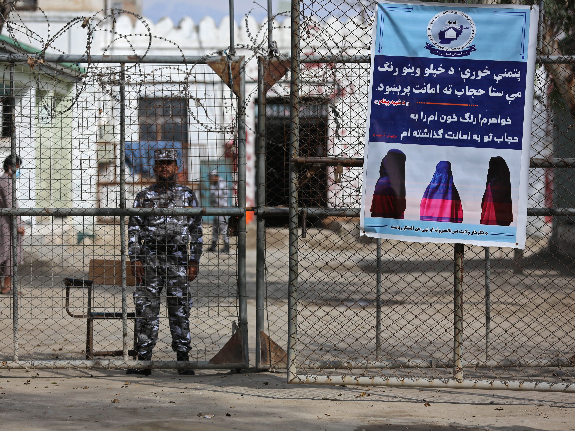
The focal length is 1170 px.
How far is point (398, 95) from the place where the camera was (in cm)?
788

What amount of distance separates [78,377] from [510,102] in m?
4.16

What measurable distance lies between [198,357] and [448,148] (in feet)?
11.7

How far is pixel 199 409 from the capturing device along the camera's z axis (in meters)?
7.63

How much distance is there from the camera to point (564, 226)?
71.3 feet

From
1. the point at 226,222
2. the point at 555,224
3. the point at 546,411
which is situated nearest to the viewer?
the point at 546,411

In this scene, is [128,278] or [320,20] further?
[128,278]

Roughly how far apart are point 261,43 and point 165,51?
85.0 feet

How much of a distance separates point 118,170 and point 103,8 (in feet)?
56.0

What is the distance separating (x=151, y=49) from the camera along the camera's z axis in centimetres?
3257

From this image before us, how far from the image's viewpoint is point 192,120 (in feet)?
96.9

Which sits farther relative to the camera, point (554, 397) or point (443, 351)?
point (443, 351)

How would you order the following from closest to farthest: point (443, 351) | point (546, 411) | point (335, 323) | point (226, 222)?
1. point (546, 411)
2. point (226, 222)
3. point (443, 351)
4. point (335, 323)

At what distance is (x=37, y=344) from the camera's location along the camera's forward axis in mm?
11916

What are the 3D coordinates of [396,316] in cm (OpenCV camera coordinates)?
(139, 129, 1490)

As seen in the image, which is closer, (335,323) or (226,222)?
(226,222)

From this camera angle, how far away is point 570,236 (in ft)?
77.6

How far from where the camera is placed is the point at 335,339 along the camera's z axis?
12.8 m

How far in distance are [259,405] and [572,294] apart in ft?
36.4

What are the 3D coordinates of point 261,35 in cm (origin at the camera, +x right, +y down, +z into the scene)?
(-78, -531, 3450)

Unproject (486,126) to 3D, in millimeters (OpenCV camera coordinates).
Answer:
(1331, -593, 7824)

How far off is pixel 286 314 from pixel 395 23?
26.0 feet

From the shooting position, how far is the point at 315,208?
860cm
